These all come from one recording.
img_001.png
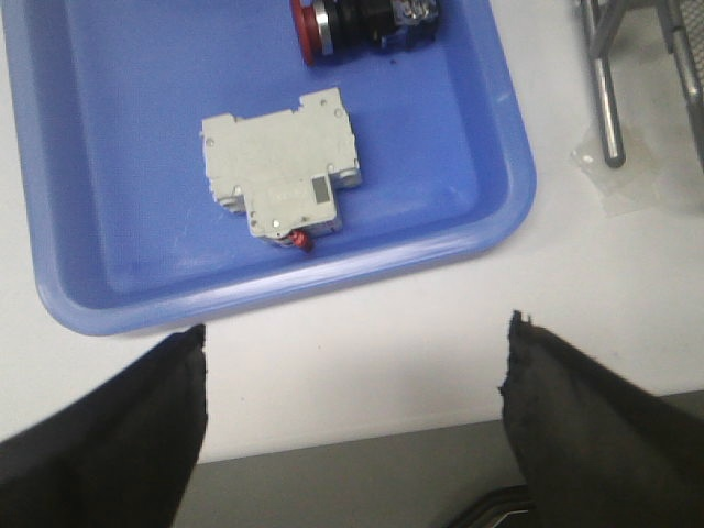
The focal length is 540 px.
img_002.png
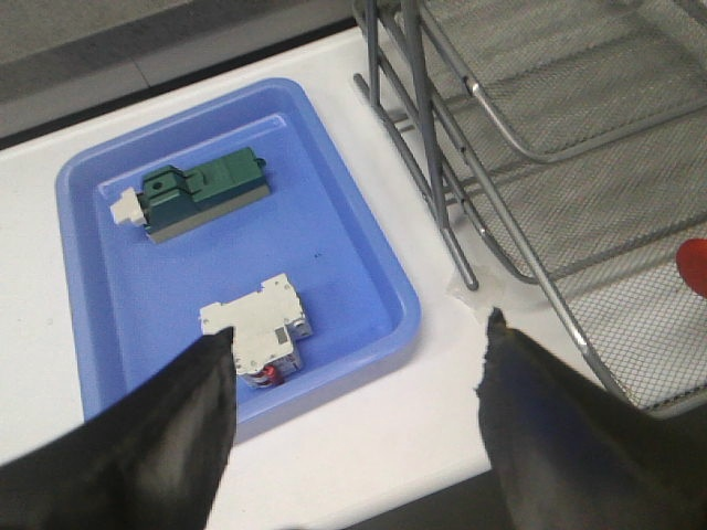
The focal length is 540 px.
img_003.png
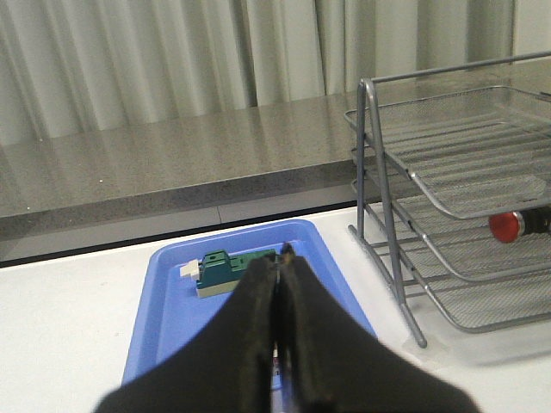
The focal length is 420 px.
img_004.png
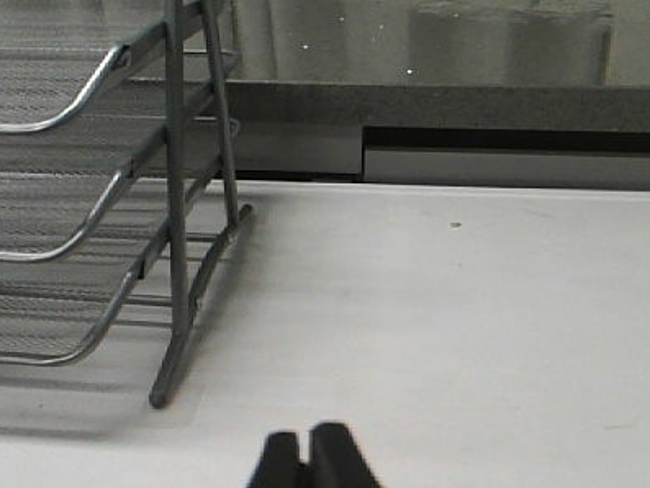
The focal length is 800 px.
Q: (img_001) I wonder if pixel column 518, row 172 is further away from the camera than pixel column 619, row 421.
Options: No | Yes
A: Yes
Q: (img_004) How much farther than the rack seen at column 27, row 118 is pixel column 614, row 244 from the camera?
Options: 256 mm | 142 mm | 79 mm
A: 256 mm
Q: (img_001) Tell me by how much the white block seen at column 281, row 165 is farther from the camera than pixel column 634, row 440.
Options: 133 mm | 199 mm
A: 199 mm
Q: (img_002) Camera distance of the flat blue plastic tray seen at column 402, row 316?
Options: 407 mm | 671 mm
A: 407 mm
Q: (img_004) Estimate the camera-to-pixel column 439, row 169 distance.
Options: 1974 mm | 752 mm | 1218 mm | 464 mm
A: 752 mm
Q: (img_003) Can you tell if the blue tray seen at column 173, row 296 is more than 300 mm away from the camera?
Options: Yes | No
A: Yes
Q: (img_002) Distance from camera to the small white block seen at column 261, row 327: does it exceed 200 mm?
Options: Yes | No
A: Yes
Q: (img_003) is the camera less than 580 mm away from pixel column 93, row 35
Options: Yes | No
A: No
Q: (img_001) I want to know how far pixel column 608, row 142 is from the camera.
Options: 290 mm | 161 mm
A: 290 mm
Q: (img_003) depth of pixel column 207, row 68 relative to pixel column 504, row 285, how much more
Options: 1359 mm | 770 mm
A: 770 mm
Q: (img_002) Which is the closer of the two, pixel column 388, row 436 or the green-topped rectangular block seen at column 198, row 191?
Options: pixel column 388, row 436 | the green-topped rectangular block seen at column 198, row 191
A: pixel column 388, row 436
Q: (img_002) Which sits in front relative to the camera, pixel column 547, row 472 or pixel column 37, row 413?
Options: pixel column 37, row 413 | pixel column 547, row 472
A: pixel column 547, row 472
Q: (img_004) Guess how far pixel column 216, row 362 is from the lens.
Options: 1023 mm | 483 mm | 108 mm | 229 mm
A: 483 mm
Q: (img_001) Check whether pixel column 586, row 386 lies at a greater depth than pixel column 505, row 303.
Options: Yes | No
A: No
